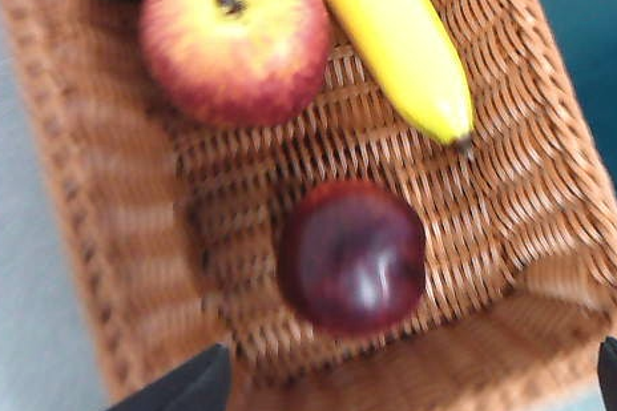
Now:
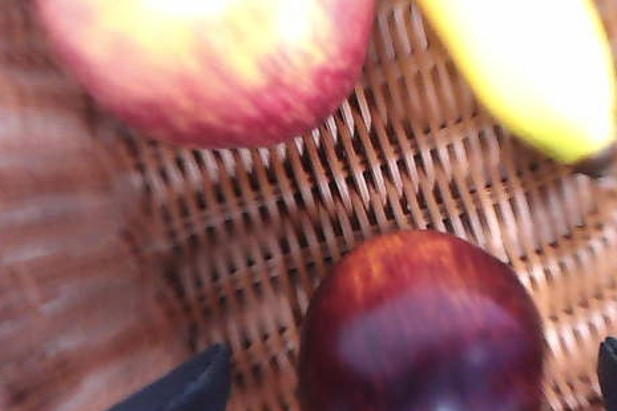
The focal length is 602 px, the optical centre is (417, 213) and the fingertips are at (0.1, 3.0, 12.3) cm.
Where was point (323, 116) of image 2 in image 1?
[296, 111]
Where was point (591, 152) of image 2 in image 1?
[458, 135]
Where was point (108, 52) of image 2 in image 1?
[185, 58]
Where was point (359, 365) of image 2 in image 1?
[314, 239]
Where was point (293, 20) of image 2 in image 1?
[283, 45]
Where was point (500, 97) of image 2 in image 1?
[402, 97]
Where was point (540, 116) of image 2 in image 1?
[426, 110]
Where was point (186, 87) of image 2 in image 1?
[225, 77]
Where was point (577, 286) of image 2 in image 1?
[462, 236]
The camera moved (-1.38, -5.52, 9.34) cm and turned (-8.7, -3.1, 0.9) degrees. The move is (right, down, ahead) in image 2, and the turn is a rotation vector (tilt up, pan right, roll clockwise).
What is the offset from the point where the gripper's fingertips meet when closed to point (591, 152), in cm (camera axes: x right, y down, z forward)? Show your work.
Same point in image 1: (458, 135)
Lens distortion: small
With the camera's turn undone = (458, 135) rotated by (8.7, 3.1, -0.9) degrees = (491, 38)
Parallax in y = 38 - 152 = -114 px
Pixels from centre = 38 - 213 = -175 px
Depth = (focal length * move down - pixels from centre * move ahead) / parallax = (602 * (-5.52) - (-175) * 9.34) / (-114) = (-3323.04 - (-1634.5)) / (-114) = -1688.54 / (-114) = 14.8 cm
Right of the camera = (x - centre x) * depth / focal length = (591 - 417) * 14.8 / 602 = 4.3 cm
Down from the camera = (y - centre y) * depth / focal length = (152 - 213) * 14.8 / 602 = -1.5 cm
Offset = (right, down, depth) - fingertips = (4.3, -1.5, 14.8) - (0.1, 3.0, 12.3) = (4.2, -4.5, 2.5) cm
Would the fingertips close on that exact spot? no
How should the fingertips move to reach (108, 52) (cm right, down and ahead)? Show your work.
Same point in image 1: (185, 58)
Lens distortion: small
With the camera's turn undone = (185, 58) rotated by (8.7, 3.1, -0.9) degrees = (208, -36)
Parallax in x = 208 - 108 = 100 px
Pixels from centre = 208 - 417 = -209 px
Depth = (focal length * move right - pixels from centre * move ahead) / parallax = (602 * (-1.38) - (-209) * 9.34) / 100 = (-830.76 - (-1952.06)) / 100 = 1121.3 / 100 = 11.2 cm
Right of the camera = (x - centre x) * depth / focal length = (108 - 417) * 11.2 / 602 = -5.7 cm
Down from the camera = (y - centre y) * depth / focal length = (52 - 213) * 11.2 / 602 = -3.0 cm
Offset = (right, down, depth) - fingertips = (-5.7, -3.0, 11.2) - (0.1, 3.0, 12.3) = (-5.8, -6.0, -1.1) cm
Would the fingertips close on that exact spot? no
